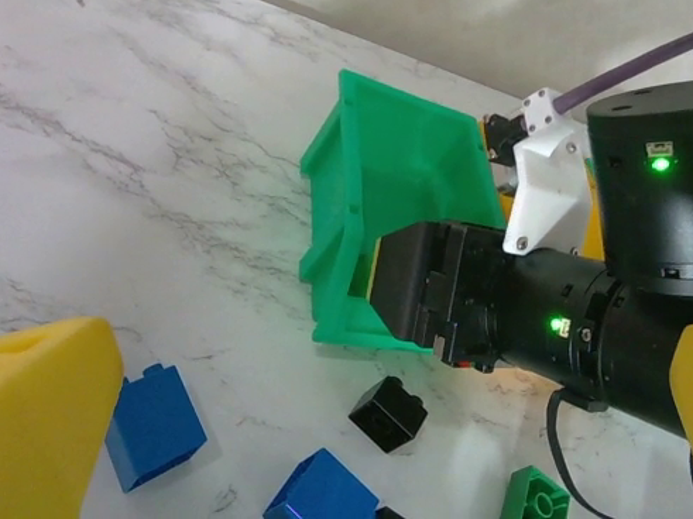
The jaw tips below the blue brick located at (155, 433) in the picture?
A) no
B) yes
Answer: A
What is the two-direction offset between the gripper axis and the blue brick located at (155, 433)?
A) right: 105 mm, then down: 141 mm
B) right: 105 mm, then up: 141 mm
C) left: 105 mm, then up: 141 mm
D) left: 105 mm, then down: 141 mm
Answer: D
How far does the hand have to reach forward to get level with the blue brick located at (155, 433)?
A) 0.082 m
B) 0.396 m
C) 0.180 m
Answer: A
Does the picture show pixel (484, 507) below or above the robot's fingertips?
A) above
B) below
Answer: B
